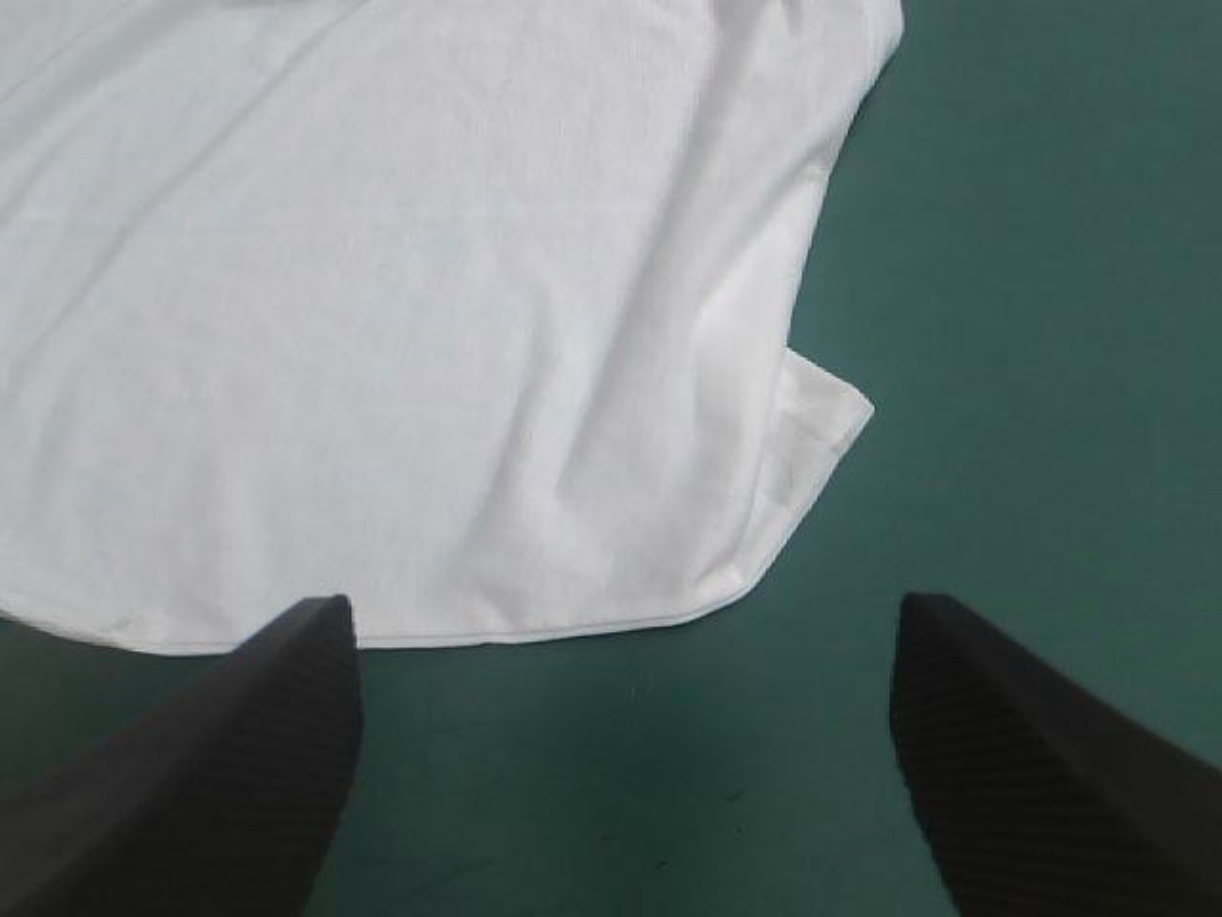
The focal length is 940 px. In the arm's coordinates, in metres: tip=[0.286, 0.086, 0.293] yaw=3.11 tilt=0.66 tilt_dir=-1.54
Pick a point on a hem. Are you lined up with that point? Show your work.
Hem: pixel (518, 627)
Where the gripper would land if lowered vertically: (634, 689)
Error right in the picture ≈ -0.041 m
Error up in the picture ≈ 0.020 m
Picture right, in the arm's axes = (cos(yaw), sin(yaw)) = (cos(3.11), sin(3.11)) = (-1.000, 0.032)
Picture up, in the arm's axes = (-sin(yaw), cos(yaw)) = (-0.032, -1.000)
Move = error right × picture right + error up × picture up = -0.041 × (-1.000, 0.032) + 0.020 × (-0.032, -1.000) = (0.040, -0.021) m
Target = tip + move = (0.286, 0.086) + (0.040, -0.021) = (0.326, 0.065) m
Length of the move = √(0.040² + (-0.021)²) = 0.045 m
Lined up (within 0.02 m)? 0.045 ≥ 0.02, so no
